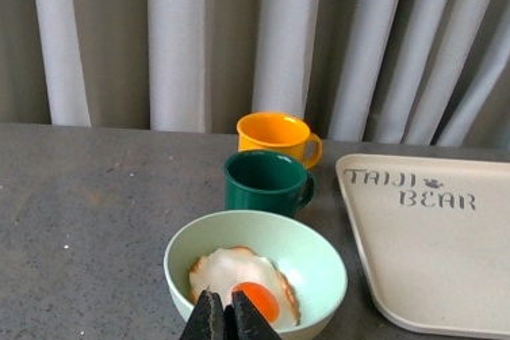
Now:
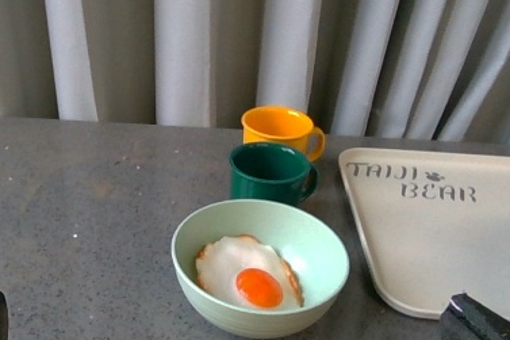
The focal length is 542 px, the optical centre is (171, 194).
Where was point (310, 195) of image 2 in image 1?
[307, 204]
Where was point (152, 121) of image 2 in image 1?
[146, 126]
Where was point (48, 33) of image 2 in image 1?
[39, 36]
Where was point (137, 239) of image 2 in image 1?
[129, 250]
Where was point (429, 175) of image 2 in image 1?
[428, 182]
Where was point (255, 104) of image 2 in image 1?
[250, 110]
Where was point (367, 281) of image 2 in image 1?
[365, 293]
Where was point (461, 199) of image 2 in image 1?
[461, 207]
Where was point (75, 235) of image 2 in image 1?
[66, 245]
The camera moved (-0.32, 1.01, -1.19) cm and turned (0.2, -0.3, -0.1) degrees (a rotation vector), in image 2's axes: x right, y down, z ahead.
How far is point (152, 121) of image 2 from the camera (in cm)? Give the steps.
Match in image 1: (146, 126)
Lens distortion: small
Corrected for the turn = (146, 126) rotated by (-0.2, 0.3, 0.1) degrees = (149, 128)
Shift in y = 128 - 121 = 7 px, too small to triangulate
Estimated depth ≈ 73.9 cm
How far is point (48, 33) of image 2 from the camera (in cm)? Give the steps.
Match in image 1: (39, 36)
Lens distortion: small
Corrected for the turn = (39, 36) rotated by (-0.2, 0.3, 0.1) degrees = (42, 38)
Shift in x = 42 - 48 = -6 px, too small to triangulate
Estimated depth ≈ 67.4 cm
